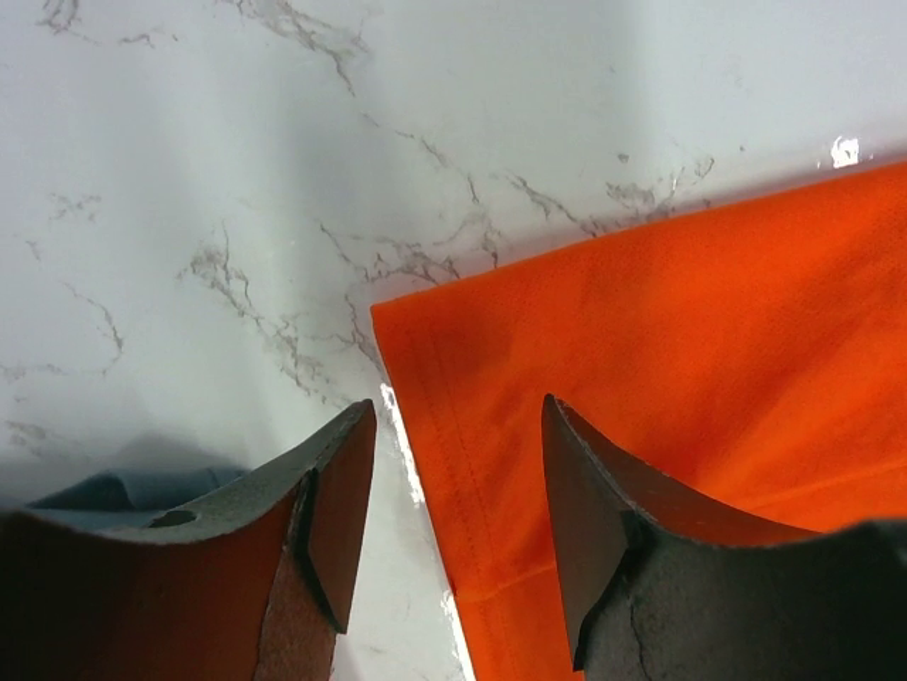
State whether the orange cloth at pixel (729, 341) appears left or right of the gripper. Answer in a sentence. In this image, the orange cloth at pixel (729, 341) sits on the gripper's right.
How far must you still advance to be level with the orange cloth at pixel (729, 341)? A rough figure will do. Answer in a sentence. Depth-wise, along the approach, the orange cloth at pixel (729, 341) lies in front of the fingers by 3 cm.
